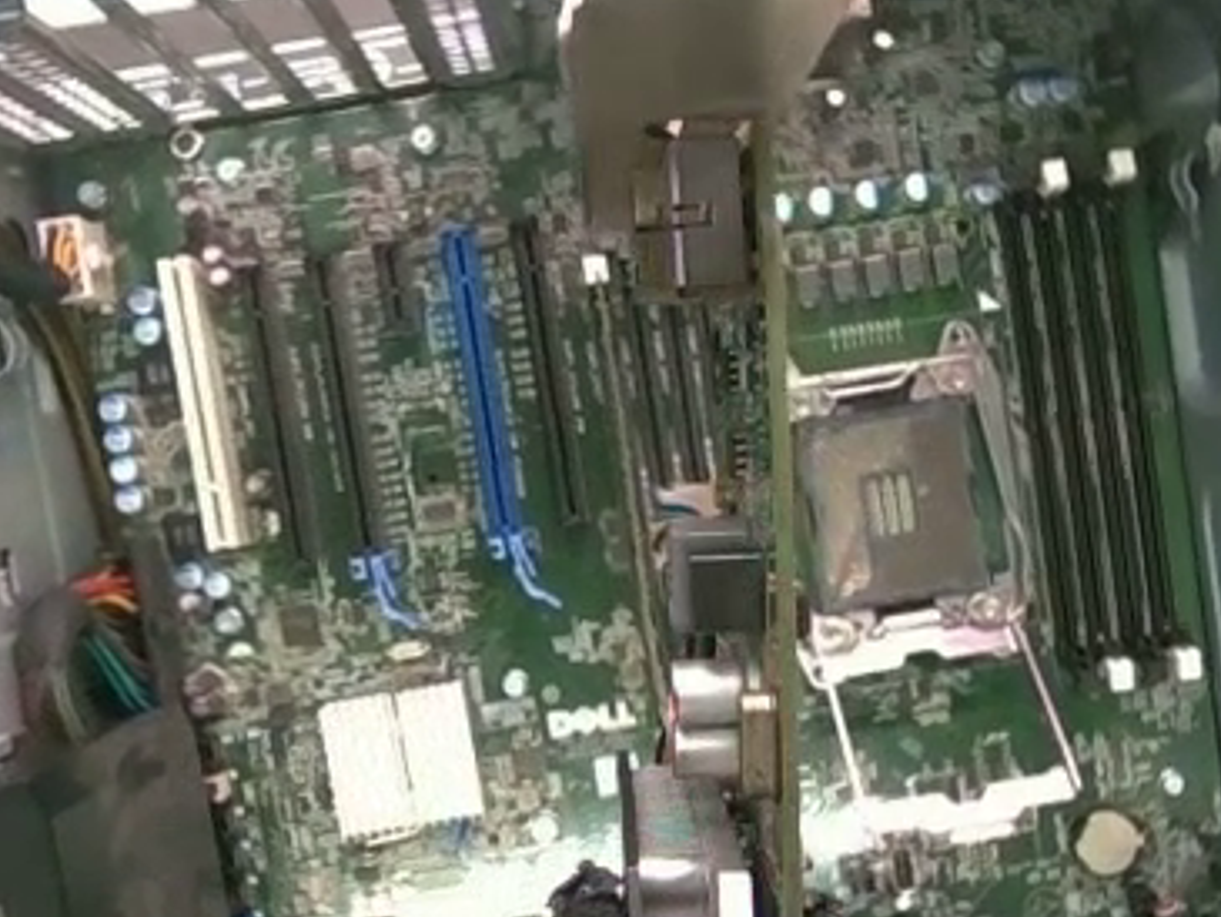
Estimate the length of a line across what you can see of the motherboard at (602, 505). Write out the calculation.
True span ≈ 30.6 cm
Edge pixels: (171, 587), (1170, 398)
Span in pixels = √((1170 - 171)² + (587 - 398)²) = 1017 px
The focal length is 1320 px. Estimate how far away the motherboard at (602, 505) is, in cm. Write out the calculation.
Distance from the camera = focal length · true span / span in pixels = 1320 · 30.6 / 1017 = 39.7 cm
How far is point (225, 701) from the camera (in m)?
0.398
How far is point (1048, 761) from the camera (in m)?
0.404
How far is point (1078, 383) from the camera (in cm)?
39.5
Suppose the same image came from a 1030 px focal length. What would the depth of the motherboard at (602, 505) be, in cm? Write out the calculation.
Distance from the camera = focal length · true span / span in pixels = 1030 · 30.6 / 1017 = 31.0 cm
